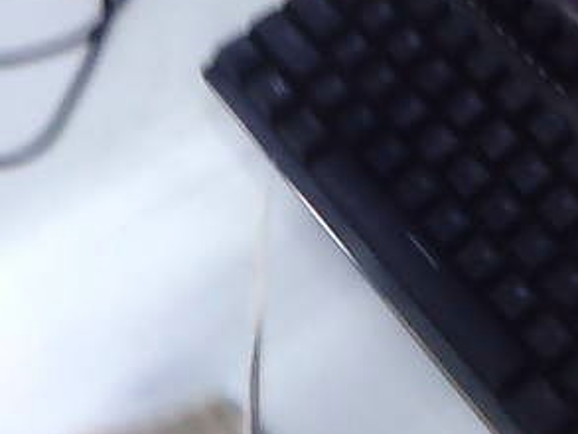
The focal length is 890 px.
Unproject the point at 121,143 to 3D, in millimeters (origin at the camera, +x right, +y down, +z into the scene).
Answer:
(-76, -34, 410)

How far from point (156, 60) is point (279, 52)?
0.229 feet

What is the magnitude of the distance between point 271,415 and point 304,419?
1.4cm

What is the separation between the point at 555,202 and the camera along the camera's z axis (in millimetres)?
347

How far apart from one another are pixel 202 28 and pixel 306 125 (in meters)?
0.09

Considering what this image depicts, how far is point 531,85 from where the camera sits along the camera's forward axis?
1.203 ft

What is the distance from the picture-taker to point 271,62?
0.39 meters

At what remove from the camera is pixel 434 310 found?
13.58 inches

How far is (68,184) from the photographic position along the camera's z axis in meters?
0.41

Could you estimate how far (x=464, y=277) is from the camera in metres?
0.35

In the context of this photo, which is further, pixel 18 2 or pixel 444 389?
pixel 18 2

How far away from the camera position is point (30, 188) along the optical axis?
40.6 centimetres

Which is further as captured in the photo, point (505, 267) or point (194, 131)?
point (194, 131)

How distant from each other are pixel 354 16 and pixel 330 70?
28 mm

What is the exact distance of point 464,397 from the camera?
351 millimetres

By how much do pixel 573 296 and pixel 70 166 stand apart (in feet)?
0.73

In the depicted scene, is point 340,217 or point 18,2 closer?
point 340,217

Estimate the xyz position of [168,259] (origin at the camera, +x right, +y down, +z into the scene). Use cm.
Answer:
(-5.2, 1.8, 39.2)

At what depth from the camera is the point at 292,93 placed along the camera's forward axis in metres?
0.38

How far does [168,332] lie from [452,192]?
0.13 meters

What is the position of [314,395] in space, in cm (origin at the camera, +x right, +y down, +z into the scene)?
(1.1, 7.2, 37.1)
